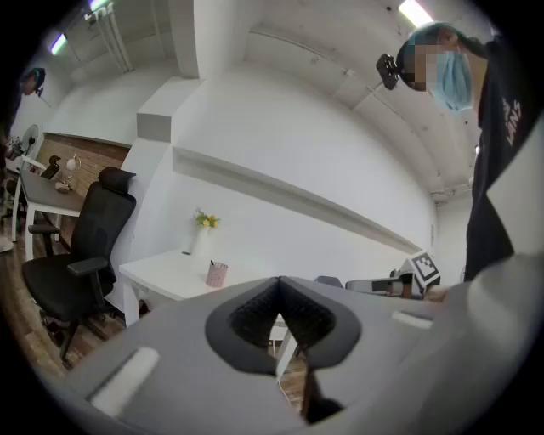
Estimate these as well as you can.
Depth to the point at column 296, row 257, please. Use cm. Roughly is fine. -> 107cm.
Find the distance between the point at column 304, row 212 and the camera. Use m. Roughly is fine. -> It's about 1.13m away.
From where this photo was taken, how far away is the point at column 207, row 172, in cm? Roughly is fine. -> It's about 97cm away.
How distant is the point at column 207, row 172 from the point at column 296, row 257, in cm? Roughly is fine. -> The distance is about 103cm.
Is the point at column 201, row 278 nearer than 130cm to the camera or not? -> Yep
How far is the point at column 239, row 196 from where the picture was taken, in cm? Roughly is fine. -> It's 101cm away.
